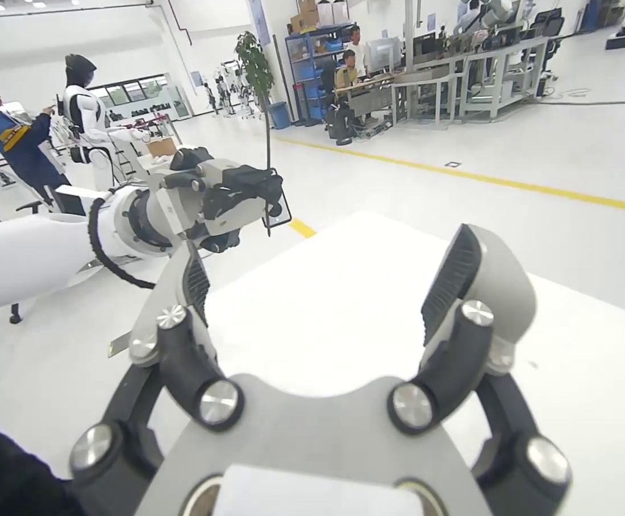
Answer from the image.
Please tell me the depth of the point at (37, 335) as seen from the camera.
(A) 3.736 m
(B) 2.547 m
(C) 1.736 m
C
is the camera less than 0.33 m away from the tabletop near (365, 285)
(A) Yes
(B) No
B
